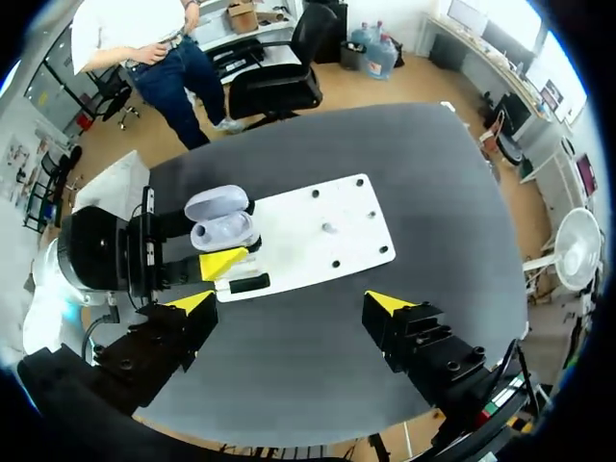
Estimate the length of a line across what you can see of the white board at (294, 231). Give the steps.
True size ≈ 15.8 cm
Edges: (285, 192), (308, 284)
Size in the image = sqrt((308 - 285)^2 + (284 - 192)^2) = 95 px
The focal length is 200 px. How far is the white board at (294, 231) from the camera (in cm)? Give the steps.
Distance = focal length * true size / size in the image = 200 * 15.8 / 95 = 33.3 cm
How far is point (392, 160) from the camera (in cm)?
35.6
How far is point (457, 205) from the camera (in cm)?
31.5
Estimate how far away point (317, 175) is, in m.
0.360
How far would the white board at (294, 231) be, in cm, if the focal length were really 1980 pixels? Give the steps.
Distance = focal length * true size / size in the image = 1980 * 15.8 / 95 = 329.3 cm
